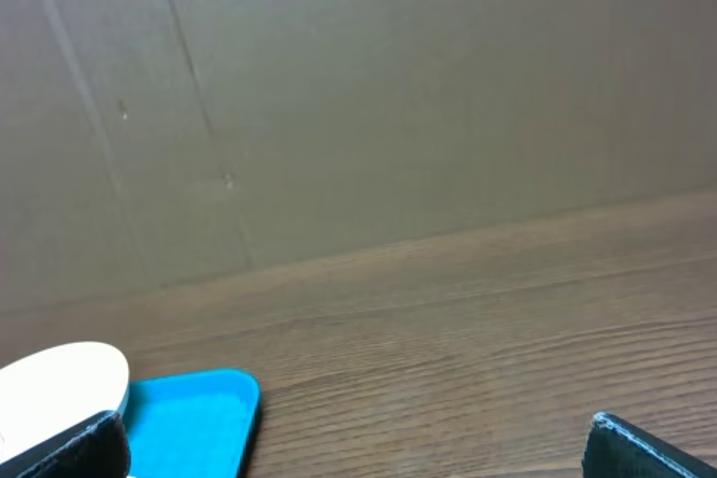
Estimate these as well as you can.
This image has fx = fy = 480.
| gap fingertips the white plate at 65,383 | 0.449m |
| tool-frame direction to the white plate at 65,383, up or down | down |
